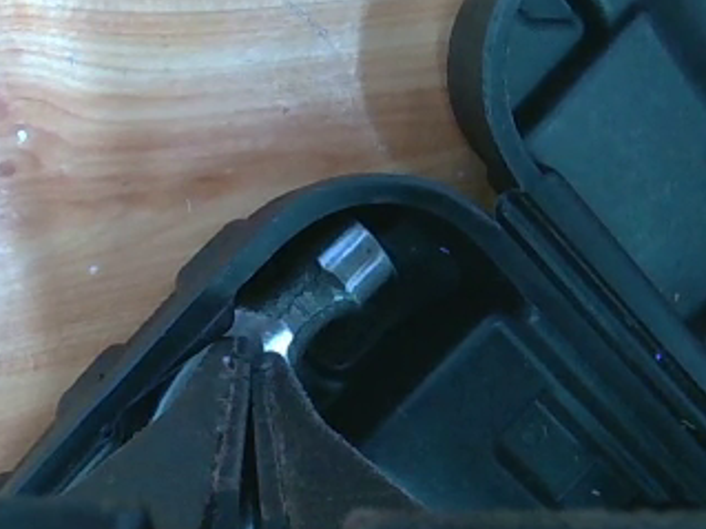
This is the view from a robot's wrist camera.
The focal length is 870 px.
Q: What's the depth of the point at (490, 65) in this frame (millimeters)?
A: 154mm.
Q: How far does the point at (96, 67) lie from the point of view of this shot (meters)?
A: 0.155m.
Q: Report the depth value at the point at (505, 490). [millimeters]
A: 172mm.
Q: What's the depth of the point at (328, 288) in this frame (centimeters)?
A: 15.5cm.
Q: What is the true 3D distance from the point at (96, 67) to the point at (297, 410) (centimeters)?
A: 8.2cm.
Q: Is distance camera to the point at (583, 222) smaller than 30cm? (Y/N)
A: Y.
